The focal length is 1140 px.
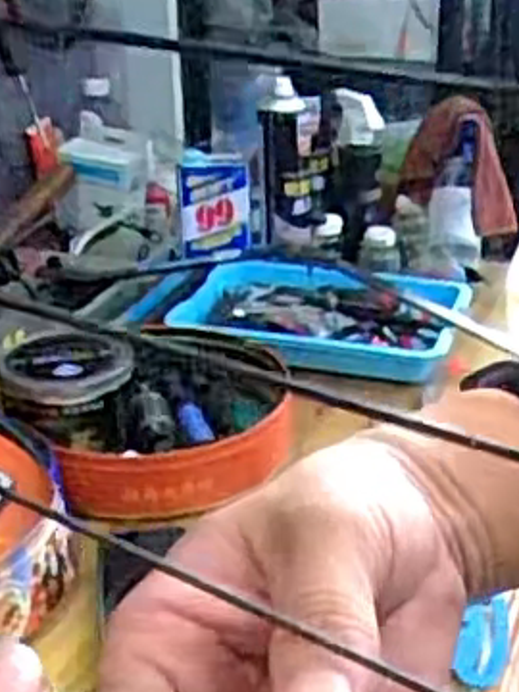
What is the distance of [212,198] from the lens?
1453 mm

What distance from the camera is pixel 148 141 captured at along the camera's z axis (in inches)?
61.65

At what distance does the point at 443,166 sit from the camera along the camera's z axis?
5.097ft

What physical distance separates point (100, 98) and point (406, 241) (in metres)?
0.46

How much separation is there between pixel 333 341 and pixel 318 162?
328 mm

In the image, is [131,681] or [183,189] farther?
[183,189]

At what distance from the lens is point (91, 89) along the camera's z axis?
1.60 meters

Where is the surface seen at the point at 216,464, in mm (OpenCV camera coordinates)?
(-38, 105, 1009)

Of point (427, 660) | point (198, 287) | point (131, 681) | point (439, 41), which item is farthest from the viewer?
point (439, 41)

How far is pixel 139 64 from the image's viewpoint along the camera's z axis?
1607mm

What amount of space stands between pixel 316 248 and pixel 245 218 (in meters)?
0.10

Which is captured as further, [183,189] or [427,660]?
[183,189]

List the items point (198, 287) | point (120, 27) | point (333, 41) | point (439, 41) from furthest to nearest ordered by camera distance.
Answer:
point (439, 41) > point (333, 41) > point (120, 27) > point (198, 287)

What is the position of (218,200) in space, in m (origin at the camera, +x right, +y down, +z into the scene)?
(-0.050, -0.180, 1.455)

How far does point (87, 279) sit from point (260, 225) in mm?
243

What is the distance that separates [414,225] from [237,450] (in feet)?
2.13

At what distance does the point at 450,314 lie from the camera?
1.32 metres

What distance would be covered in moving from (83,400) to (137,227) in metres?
0.42

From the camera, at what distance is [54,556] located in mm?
893

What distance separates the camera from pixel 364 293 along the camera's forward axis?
1.36 metres

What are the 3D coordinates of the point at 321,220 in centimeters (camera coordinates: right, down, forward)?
(8.2, -16.2, 149.3)

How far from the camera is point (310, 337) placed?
127.6 centimetres

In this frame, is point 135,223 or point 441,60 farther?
point 441,60
